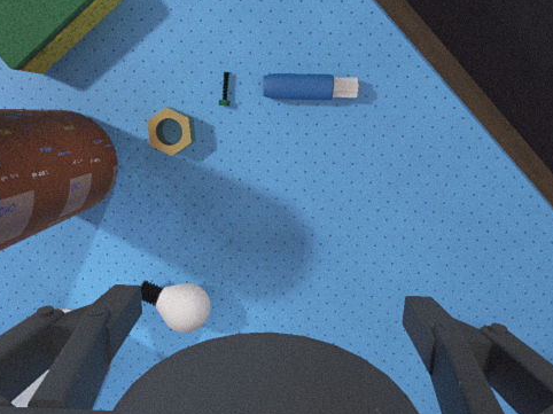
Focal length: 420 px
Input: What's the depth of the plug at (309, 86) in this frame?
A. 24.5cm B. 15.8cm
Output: A. 24.5cm
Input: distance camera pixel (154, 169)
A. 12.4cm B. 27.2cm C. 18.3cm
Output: B. 27.2cm
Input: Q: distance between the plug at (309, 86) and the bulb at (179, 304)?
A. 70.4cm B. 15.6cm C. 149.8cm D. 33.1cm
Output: B. 15.6cm
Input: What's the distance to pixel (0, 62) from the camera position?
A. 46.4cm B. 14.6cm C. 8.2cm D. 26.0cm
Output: D. 26.0cm
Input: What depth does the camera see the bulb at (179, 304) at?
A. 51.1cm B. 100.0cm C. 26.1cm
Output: C. 26.1cm
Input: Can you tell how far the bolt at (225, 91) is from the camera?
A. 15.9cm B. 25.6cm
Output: B. 25.6cm
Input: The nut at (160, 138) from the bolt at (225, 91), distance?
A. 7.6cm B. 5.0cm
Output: B. 5.0cm
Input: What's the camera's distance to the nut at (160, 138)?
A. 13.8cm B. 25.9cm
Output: B. 25.9cm
